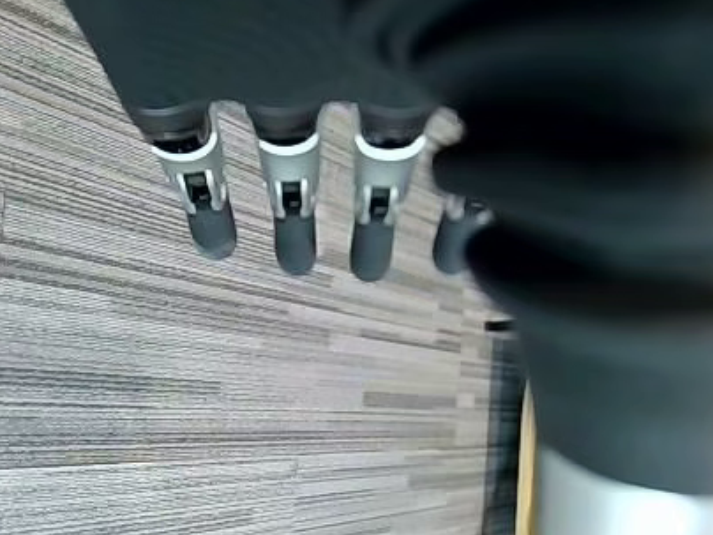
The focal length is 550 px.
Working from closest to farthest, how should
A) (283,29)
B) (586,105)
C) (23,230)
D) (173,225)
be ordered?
1. (586,105)
2. (283,29)
3. (23,230)
4. (173,225)

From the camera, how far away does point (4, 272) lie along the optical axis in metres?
0.566

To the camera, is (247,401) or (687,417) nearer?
(687,417)

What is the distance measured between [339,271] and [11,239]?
1.503 ft

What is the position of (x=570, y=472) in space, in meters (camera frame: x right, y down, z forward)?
(0.032, 0.030, 0.077)

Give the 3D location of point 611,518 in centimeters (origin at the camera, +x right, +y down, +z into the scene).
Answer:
(3.7, 3.6, 7.5)

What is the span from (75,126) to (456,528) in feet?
3.206

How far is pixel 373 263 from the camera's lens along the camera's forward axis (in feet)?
0.563

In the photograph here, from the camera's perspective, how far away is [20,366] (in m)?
0.567

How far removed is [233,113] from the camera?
2.572 feet

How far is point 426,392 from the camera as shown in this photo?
104.8cm

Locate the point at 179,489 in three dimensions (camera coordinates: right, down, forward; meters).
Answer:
(-0.226, 0.283, 0.678)

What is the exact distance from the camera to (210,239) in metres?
0.181

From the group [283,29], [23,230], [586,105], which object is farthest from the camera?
[23,230]

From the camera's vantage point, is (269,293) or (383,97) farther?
(269,293)

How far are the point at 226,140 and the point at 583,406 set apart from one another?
0.755m

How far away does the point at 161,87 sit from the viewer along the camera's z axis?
85 millimetres

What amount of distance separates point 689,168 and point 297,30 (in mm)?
44

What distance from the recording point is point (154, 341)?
26.48 inches

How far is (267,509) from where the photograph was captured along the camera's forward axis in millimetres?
767

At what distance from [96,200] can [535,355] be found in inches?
25.64

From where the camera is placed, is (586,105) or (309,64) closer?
(586,105)

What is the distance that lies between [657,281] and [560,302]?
11 millimetres
